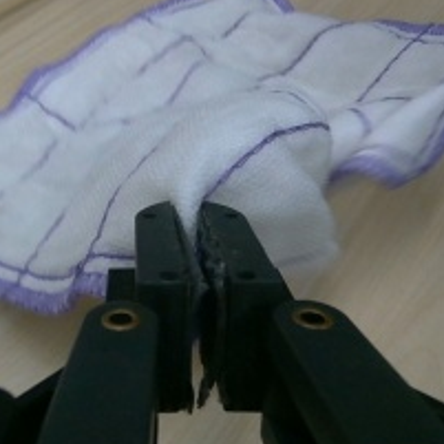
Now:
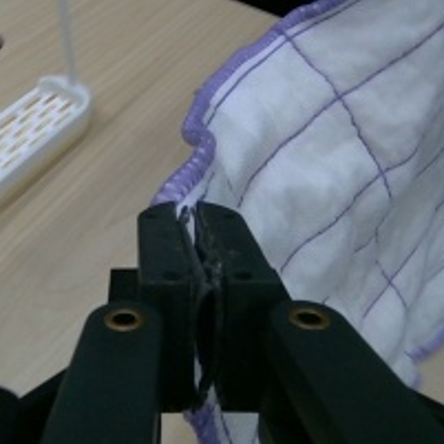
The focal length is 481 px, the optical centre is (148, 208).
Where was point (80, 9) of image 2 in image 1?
out of view
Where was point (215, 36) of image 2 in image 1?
out of view
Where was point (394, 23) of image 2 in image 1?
out of view
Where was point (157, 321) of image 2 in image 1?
on the gripper
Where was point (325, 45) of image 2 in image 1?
out of view
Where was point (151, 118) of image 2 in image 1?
out of view
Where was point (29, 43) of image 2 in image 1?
out of view
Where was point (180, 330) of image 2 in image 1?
on the gripper
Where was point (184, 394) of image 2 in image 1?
on the gripper
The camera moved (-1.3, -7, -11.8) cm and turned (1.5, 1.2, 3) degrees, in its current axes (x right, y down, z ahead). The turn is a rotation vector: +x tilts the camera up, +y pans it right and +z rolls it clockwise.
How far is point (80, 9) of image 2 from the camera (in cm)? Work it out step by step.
Same point in image 1: out of view, so can't triangulate
Estimated depth ≈ 56.0 cm
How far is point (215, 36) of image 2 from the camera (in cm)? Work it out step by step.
Same point in image 1: out of view, so can't triangulate
Estimated depth ≈ 53.6 cm
